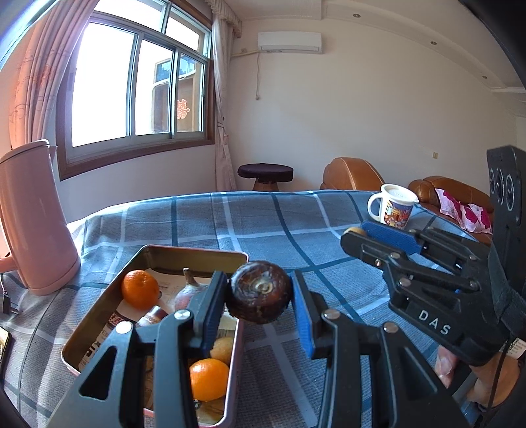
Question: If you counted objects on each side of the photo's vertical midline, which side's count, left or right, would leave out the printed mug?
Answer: Left

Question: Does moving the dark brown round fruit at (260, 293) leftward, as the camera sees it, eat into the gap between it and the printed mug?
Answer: No

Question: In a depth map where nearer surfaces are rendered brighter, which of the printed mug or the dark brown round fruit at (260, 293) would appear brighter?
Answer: The dark brown round fruit

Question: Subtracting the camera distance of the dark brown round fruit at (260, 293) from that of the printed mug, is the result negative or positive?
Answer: Positive

